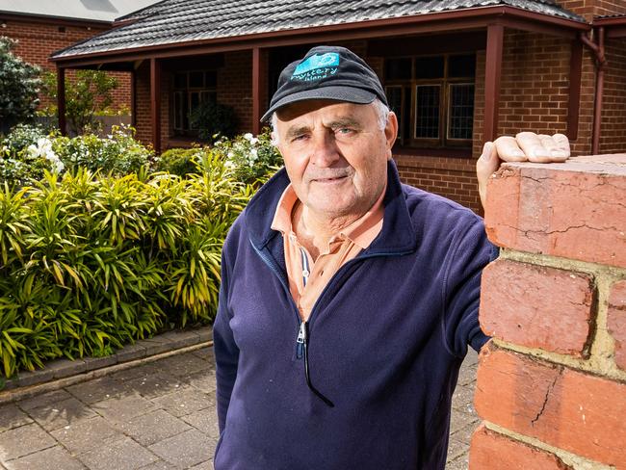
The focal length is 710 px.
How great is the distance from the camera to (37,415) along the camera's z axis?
4.48m

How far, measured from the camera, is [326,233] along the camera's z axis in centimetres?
187

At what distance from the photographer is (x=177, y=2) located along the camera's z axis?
1756cm

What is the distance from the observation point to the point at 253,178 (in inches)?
325

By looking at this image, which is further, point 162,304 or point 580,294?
point 162,304

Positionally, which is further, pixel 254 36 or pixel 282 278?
pixel 254 36

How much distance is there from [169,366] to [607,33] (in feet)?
24.9

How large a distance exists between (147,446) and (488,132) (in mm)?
5921

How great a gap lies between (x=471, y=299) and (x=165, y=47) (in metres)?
13.0

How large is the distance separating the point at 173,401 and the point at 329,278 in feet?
10.8

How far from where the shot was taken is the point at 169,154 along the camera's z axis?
39.2 ft

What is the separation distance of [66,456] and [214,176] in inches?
143

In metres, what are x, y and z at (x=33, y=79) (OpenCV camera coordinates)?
(-7.78, -4.33, 19.70)

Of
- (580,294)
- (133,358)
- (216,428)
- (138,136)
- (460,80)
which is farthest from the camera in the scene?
(138,136)

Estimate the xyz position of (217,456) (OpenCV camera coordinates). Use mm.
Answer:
(-268, 619, 1984)

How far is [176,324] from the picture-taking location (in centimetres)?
612

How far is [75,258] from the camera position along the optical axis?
5422mm

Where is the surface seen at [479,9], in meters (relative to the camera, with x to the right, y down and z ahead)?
(1.92, -2.61, 8.17)

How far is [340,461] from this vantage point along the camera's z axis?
161 centimetres

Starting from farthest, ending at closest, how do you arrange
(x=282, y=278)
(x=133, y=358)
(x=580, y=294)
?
1. (x=133, y=358)
2. (x=282, y=278)
3. (x=580, y=294)

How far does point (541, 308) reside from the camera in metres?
0.82

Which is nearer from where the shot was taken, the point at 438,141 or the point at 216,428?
the point at 216,428

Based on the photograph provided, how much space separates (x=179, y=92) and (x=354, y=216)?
15.6 meters
